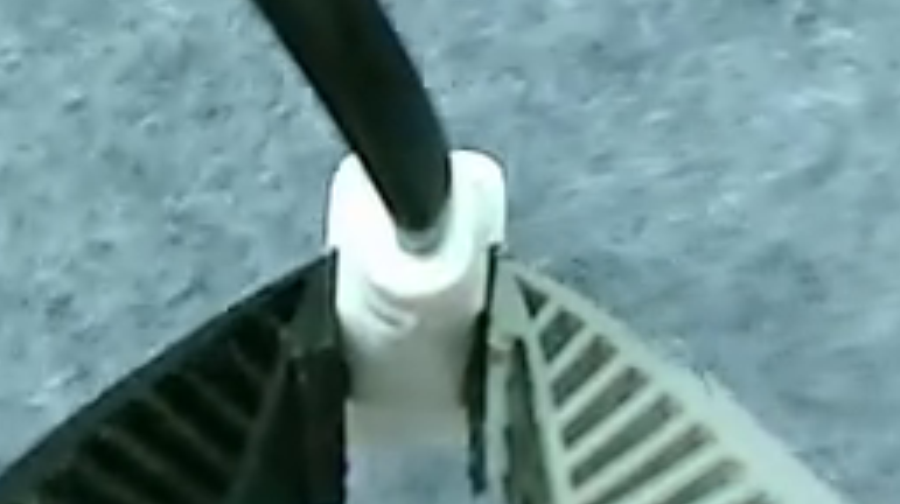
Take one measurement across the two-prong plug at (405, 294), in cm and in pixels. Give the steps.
Real span ≈ 1.2 cm
Opposite edges: (336, 292), (483, 298)
Span in the image = √((483 − 336)² + (298 − 292)²) = 147 px
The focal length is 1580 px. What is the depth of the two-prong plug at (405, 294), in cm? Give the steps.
Distance = focal length × real span ÷ span in the image = 1580 × 1.2 ÷ 147 = 12.9 cm
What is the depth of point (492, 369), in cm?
12.2
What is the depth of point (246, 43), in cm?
13.9
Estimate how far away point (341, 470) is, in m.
0.12
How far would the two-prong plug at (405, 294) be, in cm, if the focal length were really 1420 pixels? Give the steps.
Distance = focal length × real span ÷ span in the image = 1420 × 1.2 ÷ 147 = 11.6 cm
